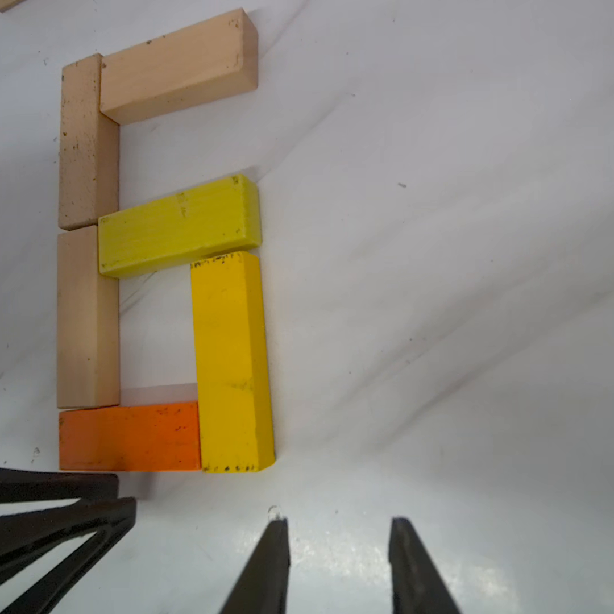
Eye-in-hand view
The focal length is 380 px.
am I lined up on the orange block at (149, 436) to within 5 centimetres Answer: No
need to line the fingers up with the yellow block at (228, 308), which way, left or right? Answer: Left
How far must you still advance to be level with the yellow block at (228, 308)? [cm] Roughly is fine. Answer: 9 centimetres
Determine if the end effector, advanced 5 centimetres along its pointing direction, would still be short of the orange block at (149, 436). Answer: Yes
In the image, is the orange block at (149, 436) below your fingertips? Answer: No
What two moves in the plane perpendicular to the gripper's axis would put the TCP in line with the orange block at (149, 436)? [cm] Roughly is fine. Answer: 9 centimetres to the left / 4 centimetres down
